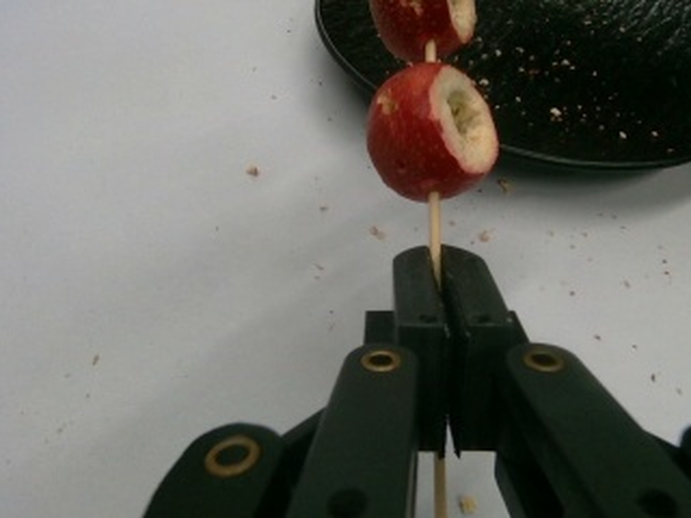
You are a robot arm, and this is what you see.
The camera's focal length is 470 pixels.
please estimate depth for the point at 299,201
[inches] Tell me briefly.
The distance between the lens and the point at 299,201 is 6.9 inches.
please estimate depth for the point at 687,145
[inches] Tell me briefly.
The distance between the lens and the point at 687,145 is 6.6 inches.
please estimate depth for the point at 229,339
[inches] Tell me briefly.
The distance between the lens and the point at 229,339 is 5.6 inches.
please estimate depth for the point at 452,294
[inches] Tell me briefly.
The distance between the lens and the point at 452,294 is 3.3 inches.
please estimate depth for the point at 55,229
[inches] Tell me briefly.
The distance between the lens and the point at 55,229 is 6.5 inches.
